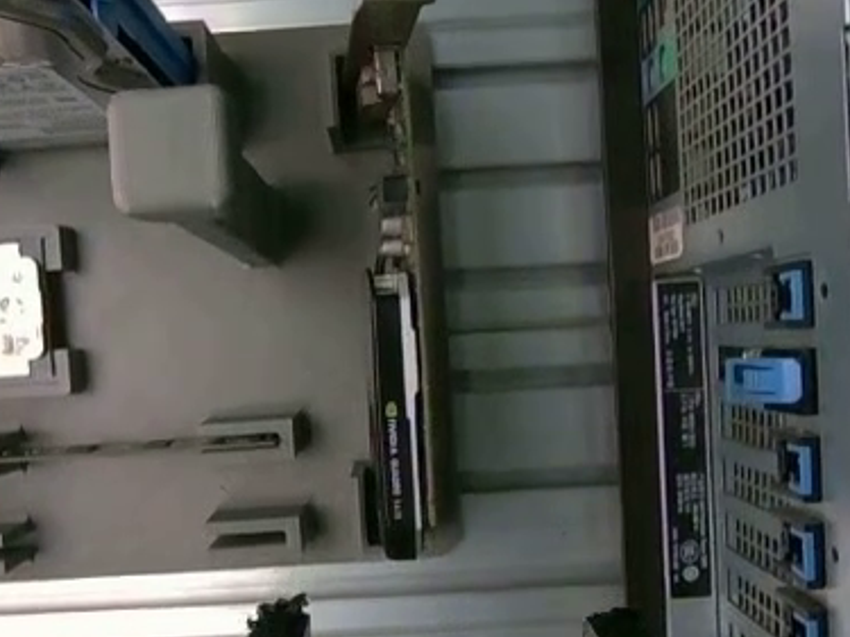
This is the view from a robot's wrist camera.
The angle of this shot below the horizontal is 89°.
